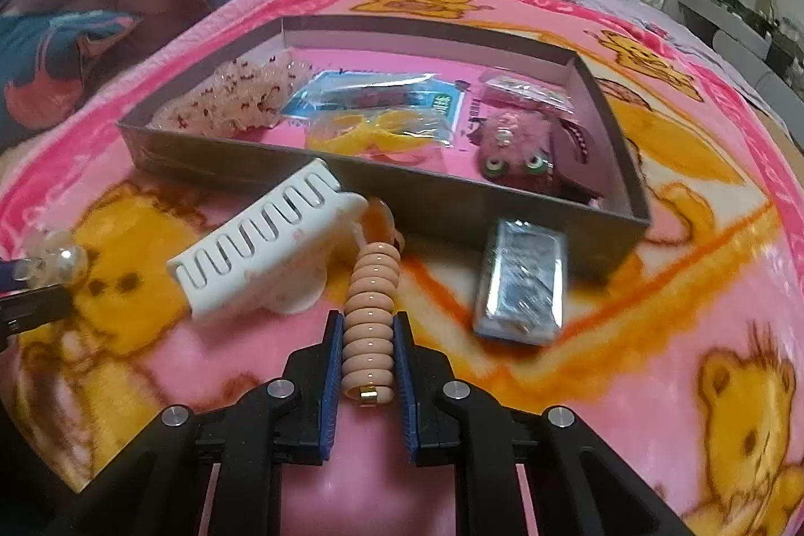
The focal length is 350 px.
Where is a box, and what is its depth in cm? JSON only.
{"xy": [440, 206], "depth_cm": 13.5}
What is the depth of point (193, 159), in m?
0.166
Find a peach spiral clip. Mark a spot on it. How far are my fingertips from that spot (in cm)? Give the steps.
Where the fingertips would meet: at (369, 332), depth ~ 12.9 cm
Peach spiral clip: at (368, 379), depth ~ 9.5 cm
Ahead = object depth - fingertip depth = 9.5 - 12.9 = -3.4 cm
Right of the fingertips ~ -0.1 cm
Down from the fingertips ~ 0.5 cm
Straight-line distance = sqrt(ahead**2 + right**2 + down**2) = sqrt((-3.4)**2 + (-0.1)**2 + 0.5**2) = 3.4 cm
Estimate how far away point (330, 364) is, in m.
0.089
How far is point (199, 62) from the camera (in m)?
0.235
